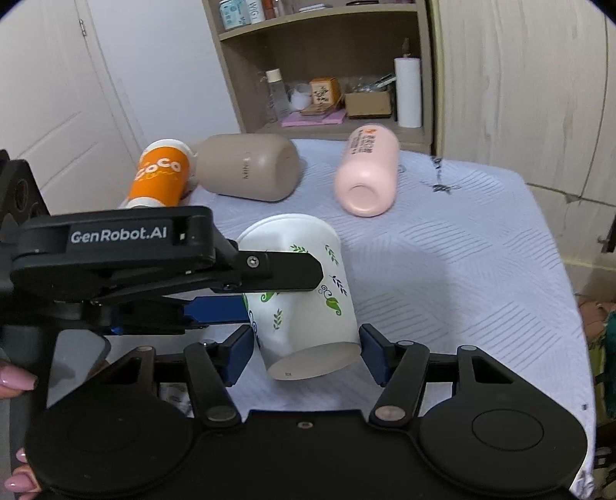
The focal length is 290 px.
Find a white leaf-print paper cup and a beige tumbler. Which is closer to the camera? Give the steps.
White leaf-print paper cup: at (308, 304), depth ≈ 12.8 cm
Beige tumbler: at (250, 169), depth ≈ 27.4 cm
Comparison: 12.8 < 27.4
Answer: white leaf-print paper cup
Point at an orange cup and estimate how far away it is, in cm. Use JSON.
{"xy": [160, 177], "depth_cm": 30.4}
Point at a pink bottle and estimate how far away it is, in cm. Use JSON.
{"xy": [366, 173], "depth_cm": 23.7}
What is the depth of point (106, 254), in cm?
7.2
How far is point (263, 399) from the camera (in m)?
0.167
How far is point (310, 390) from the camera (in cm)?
16.6
